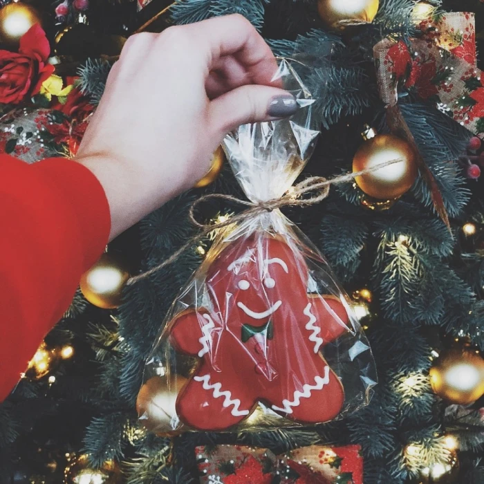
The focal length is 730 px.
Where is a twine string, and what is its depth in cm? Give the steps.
Pixel: (259, 208)
Endpoints: (126, 283), (400, 158)
Apparent size = sqrt((400 - 126)^2 + (283 - 158)^2) = 301 px
Real size ≈ 20.7 cm
Depth = focal length * real size / apparent size = 730 * 20.7 / 301 = 50.2 cm
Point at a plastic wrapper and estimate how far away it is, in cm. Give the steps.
Pixel: (259, 308)
Endpoints: (240, 429), (298, 61)
Apparent size = sqrt((298 - 240)^2 + (429 - 61)^2) = 373 px
Real size ≈ 25.4 cm
Depth = focal length * real size / apparent size = 730 * 25.4 / 373 = 49.7 cm
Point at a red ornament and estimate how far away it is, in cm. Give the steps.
Pixel: (260, 340)
Endpoints: (245, 417), (274, 238)
Apparent size = sqrt((274 - 245)^2 + (417 - 238)^2) = 181 px
Real size ≈ 12.3 cm
Depth = focal length * real size / apparent size = 730 * 12.3 / 181 = 49.6 cm
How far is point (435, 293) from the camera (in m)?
0.57
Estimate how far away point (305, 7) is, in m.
0.57
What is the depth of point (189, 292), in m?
0.51
